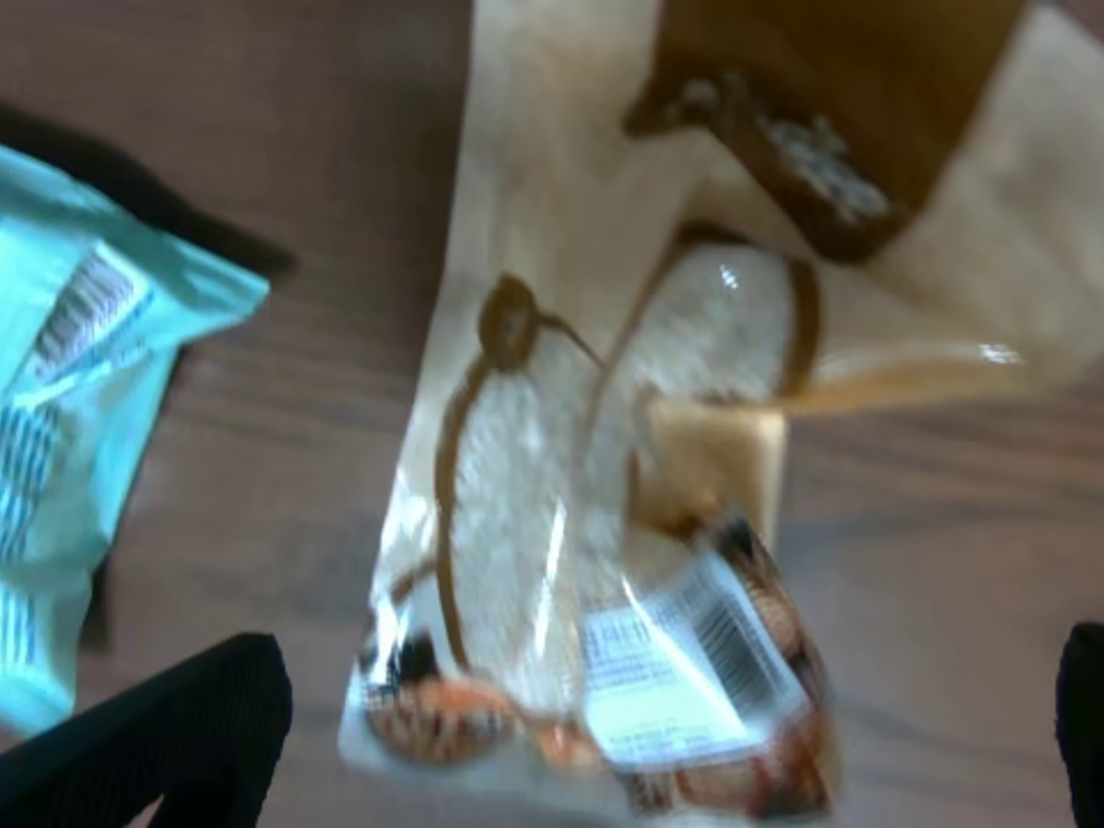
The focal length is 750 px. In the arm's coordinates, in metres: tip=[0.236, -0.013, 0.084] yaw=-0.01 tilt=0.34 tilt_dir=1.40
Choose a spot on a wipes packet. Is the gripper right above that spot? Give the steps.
Wipes packet: at (60, 297)
Spot straight below the gripper: (619, 550)
Error right in the image ≈ -0.113 m
Error up in the image ≈ 0.049 m
Image right, in the arm's axes = (cos(yaw), sin(yaw)) = (cos(-0.01), sin(-0.01)) = (1.000, -0.010)
Image up, in the arm's axes = (-sin(yaw), cos(yaw)) = (0.010, 1.000)
Move = error right * image right + error up * image up = -0.113 * (1.000, -0.010) + 0.049 * (0.010, 1.000) = (-0.113, 0.050) m
Goal = tip + move = (0.236, -0.013) + (-0.113, 0.050) = (0.123, 0.037) m
Distance to move = sqrt((-0.113)^2 + 0.050^2) = 0.124 m
Lined up (within 0.02 m)? 0.124 >= 0.02, so no
